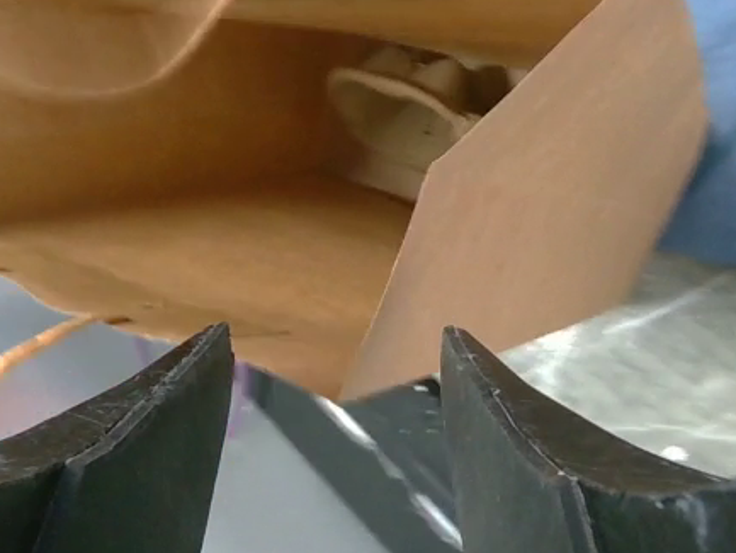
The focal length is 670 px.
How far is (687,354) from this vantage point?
40.4 centimetres

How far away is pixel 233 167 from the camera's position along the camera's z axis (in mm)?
386

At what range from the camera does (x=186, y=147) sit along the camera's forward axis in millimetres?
350

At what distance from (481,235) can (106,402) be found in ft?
0.38

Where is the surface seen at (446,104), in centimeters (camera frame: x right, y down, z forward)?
(4.6, -10.2, 39.4)

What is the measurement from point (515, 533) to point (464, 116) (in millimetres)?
343

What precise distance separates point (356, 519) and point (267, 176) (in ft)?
0.91

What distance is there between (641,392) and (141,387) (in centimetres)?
37.6

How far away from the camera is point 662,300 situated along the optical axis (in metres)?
0.41

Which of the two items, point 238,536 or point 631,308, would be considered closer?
point 631,308

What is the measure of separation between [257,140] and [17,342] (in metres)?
0.50

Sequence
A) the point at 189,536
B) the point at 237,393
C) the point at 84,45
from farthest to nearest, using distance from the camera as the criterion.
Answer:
the point at 237,393
the point at 84,45
the point at 189,536

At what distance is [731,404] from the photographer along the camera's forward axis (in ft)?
1.29

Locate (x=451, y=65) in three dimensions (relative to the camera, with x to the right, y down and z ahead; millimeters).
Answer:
(50, -127, 398)

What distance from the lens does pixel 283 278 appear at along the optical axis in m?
0.27

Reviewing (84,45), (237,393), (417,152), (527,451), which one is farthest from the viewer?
(237,393)

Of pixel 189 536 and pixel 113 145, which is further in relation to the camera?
pixel 113 145

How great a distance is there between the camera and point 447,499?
1.576 ft

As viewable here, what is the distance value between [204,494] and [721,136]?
36.8 centimetres

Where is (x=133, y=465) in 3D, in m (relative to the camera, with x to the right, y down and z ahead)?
(-0.031, 0.025, 0.088)

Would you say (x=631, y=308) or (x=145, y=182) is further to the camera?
(x=631, y=308)

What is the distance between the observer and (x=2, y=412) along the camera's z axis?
0.76m

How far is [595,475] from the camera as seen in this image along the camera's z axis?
0.235 ft
